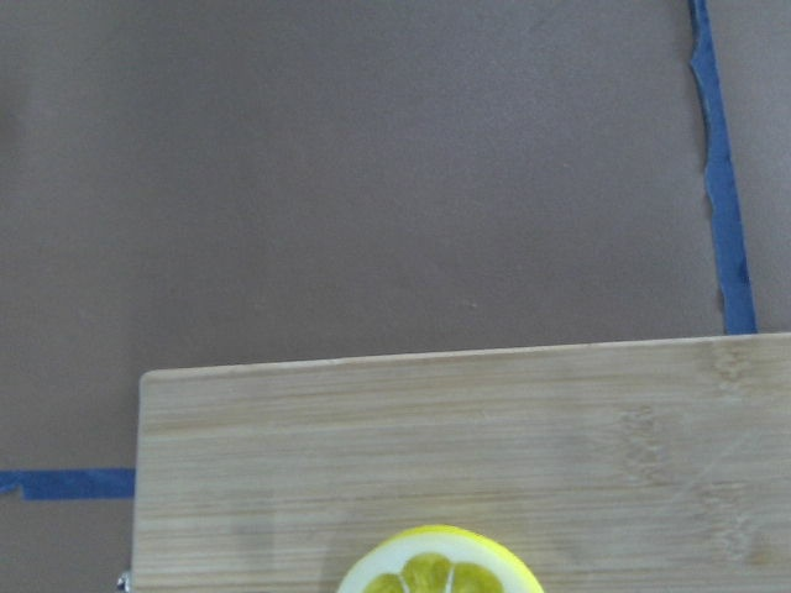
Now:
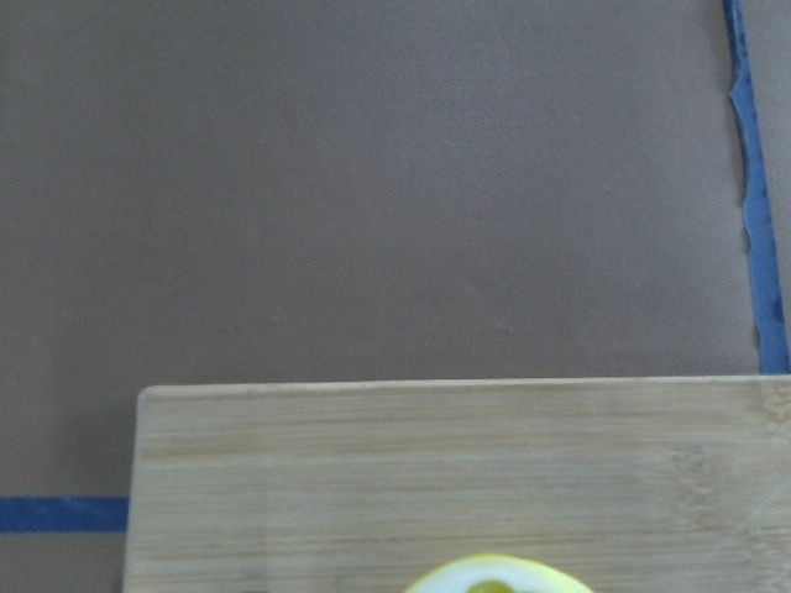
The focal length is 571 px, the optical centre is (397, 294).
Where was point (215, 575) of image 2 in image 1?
[207, 531]
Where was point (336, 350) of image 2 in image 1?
[315, 333]
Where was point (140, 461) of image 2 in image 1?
[142, 435]
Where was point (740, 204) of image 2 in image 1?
[702, 171]
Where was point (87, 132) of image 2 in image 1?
[96, 154]
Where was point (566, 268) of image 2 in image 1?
[527, 245]
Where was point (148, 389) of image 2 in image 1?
[149, 373]
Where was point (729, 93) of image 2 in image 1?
[690, 61]
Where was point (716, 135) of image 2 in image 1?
[676, 105]
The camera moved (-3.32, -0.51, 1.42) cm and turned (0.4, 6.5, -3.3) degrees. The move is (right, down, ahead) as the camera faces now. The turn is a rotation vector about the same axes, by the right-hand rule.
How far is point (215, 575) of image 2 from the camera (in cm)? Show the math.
Same point in image 1: (207, 531)
Lens distortion: small
With the camera's turn undone = (207, 531) rotated by (-0.4, -6.5, 3.3) degrees = (117, 533)
Shift in x = 117 − 215 = -98 px
Pixels from centre = 117 − 397 = -280 px
Depth = (focal length × move right − pixels from centre × move ahead) ÷ shift = (571 × (-3.32) − (-280) × 1.42) ÷ (-98) = (-1895.72 − (-397.6)) ÷ (-98) = -1498.12 ÷ (-98) = 15.3 cm
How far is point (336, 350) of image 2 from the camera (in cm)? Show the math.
Same point in image 1: (315, 333)
Lens distortion: small
With the camera's turn undone = (315, 333) rotated by (-0.4, -6.5, 3.3) degrees = (245, 331)
Shift in x = 245 − 336 = -91 px
Pixels from centre = 245 − 397 = -152 px
Depth = (focal length × move right − pixels from centre × move ahead) ÷ shift = (571 × (-3.32) − (-152) × 1.42) ÷ (-91) = (-1895.72 − (-215.84)) ÷ (-91) = -1679.88 ÷ (-91) = 18.5 cm
